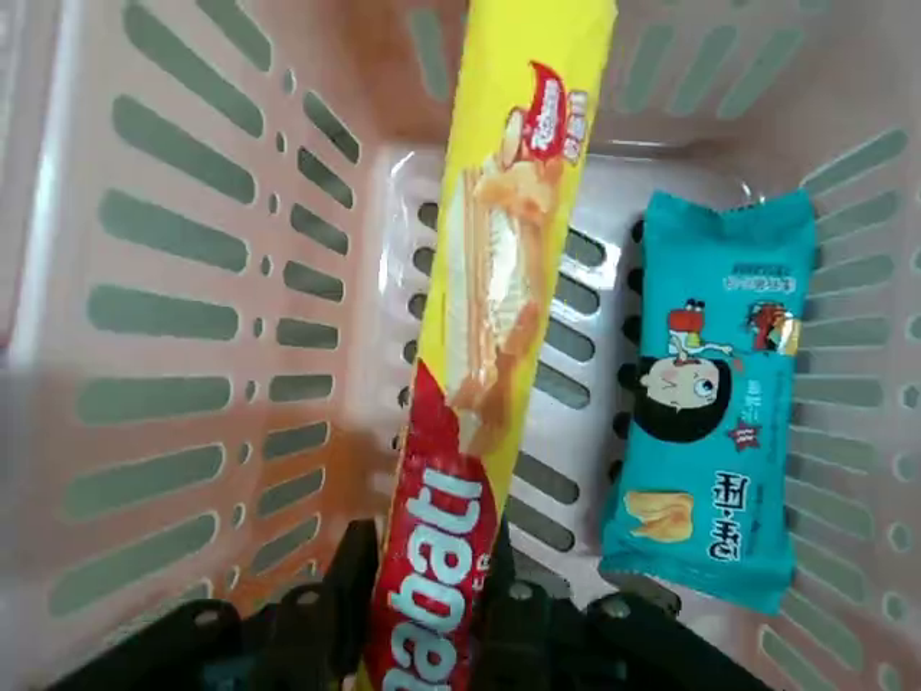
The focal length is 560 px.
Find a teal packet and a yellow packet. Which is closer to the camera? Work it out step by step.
Teal packet: pixel (714, 403), depth ≈ 17.6 cm
Yellow packet: pixel (495, 287), depth ≈ 10.0 cm
Depths: 10.0 < 17.6
Closer: yellow packet
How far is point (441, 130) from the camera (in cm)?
21.0
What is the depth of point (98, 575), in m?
0.099
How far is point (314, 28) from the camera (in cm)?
14.9
